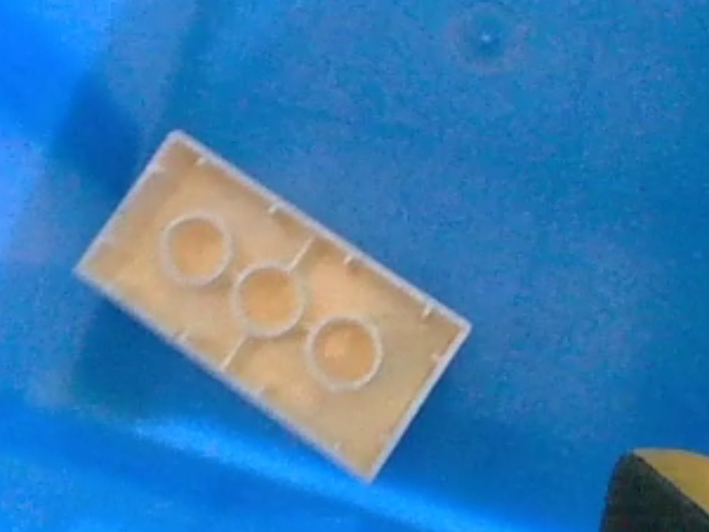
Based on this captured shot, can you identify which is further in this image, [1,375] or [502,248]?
[502,248]

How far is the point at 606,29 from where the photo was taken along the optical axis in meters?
0.19

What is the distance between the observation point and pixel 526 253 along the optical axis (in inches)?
7.32

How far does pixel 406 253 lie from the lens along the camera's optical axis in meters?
0.19

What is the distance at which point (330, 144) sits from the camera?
0.19 metres

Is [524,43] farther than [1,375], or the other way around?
[524,43]

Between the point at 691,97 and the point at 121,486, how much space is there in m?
0.13

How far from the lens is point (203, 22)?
0.19 metres

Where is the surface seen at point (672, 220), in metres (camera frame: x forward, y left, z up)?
(0.186, -0.061, 0.009)

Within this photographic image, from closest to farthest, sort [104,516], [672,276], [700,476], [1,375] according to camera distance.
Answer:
[700,476] → [104,516] → [1,375] → [672,276]

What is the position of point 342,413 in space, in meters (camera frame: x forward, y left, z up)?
(0.160, 0.002, -0.024)

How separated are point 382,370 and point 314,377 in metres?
0.01

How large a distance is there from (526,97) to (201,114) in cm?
6.7

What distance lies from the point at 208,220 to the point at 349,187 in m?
0.04

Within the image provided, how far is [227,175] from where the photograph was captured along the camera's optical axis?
0.548 feet

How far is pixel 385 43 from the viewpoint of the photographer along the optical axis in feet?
0.63

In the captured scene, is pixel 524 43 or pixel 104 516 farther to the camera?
pixel 524 43

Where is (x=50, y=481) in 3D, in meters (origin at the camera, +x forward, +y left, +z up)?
(0.130, 0.043, -0.030)

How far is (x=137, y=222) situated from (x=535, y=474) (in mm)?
87

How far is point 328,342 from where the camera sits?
16.2 cm

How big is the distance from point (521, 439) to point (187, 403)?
2.53 inches

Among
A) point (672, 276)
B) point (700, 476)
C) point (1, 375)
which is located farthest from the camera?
point (672, 276)

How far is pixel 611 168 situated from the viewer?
0.19 metres
